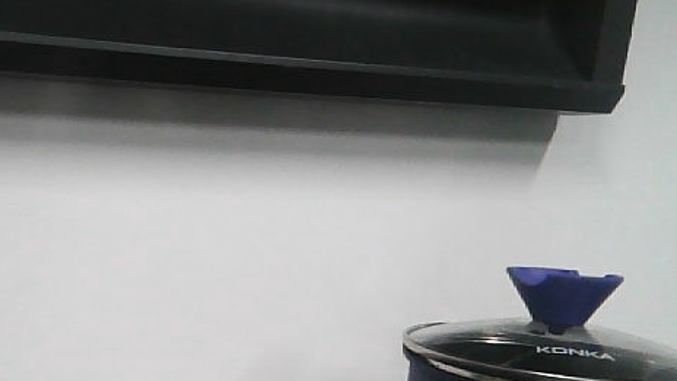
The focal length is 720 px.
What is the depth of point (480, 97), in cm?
59.9
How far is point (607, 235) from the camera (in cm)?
75.1
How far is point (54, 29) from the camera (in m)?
0.505
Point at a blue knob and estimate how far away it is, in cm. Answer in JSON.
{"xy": [563, 298], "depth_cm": 40.5}
